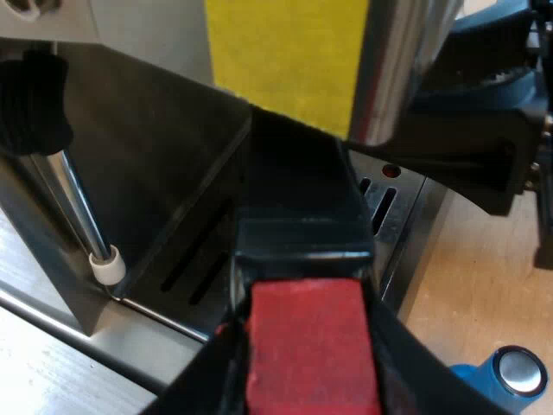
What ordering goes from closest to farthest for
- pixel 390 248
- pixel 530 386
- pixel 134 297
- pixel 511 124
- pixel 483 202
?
pixel 511 124, pixel 483 202, pixel 530 386, pixel 134 297, pixel 390 248

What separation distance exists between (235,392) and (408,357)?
29 mm

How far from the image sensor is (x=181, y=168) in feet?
0.89

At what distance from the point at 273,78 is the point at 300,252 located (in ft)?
0.10

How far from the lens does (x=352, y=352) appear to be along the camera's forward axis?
8.1 cm

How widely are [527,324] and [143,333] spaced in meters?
0.22

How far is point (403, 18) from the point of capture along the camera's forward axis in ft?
0.24

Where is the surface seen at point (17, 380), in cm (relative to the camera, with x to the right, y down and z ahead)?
(-11.6, 7.0, 23.1)

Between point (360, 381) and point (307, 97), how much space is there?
0.154ft

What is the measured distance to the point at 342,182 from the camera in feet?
0.33

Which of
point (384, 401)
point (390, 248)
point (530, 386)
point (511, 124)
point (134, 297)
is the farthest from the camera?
point (390, 248)

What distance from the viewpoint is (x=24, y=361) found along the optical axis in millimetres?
236

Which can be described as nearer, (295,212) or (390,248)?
(295,212)

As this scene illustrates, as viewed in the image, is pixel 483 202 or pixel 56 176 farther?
pixel 483 202

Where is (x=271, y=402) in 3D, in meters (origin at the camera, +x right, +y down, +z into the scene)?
(-0.002, 0.026, 0.077)

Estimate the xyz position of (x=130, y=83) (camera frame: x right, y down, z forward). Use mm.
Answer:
(-60, -54, 205)

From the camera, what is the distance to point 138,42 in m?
0.10

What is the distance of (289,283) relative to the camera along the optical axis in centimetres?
8.8

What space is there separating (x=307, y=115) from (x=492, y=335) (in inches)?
10.38

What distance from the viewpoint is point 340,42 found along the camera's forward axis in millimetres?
79

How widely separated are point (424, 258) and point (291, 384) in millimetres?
225

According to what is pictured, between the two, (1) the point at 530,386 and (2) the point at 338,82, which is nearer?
(2) the point at 338,82

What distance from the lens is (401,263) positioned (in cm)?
27.5
